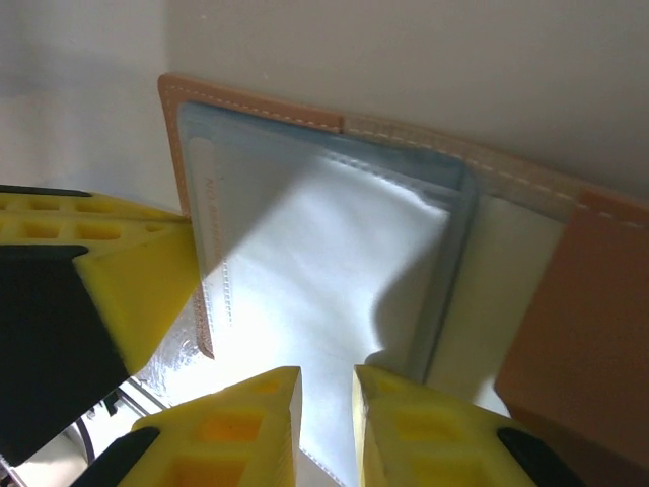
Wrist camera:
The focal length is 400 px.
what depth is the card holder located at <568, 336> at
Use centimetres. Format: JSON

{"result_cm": 6.9}

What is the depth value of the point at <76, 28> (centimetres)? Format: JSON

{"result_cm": 12.2}

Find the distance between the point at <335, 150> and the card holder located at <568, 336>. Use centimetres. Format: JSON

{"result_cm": 5.4}

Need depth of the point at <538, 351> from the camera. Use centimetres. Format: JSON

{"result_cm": 7.3}

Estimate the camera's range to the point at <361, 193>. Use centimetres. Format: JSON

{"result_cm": 7.8}

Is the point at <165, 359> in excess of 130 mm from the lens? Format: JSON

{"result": true}

